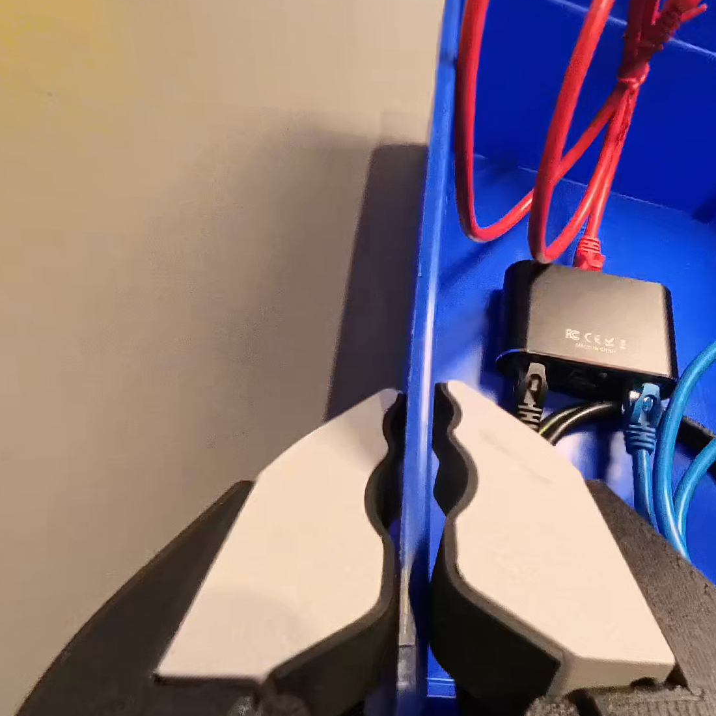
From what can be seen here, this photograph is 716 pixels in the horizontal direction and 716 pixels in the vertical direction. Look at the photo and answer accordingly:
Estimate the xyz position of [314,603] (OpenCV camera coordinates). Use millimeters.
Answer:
(-6, 35, 70)

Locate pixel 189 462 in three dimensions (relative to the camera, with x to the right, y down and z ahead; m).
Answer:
(-0.057, 0.040, 0.190)

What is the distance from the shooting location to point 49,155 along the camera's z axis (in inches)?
10.08

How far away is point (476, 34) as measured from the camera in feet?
0.488

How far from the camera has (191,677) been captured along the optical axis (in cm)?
6.2

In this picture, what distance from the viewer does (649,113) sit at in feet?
0.867

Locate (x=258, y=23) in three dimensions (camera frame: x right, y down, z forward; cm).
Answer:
(-5.0, -17.9, 33.0)

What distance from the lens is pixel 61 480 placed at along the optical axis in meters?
0.182

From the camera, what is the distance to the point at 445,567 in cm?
7.3

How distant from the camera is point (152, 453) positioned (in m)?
0.190

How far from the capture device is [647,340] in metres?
0.206

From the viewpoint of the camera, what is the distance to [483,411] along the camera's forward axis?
4.35 inches
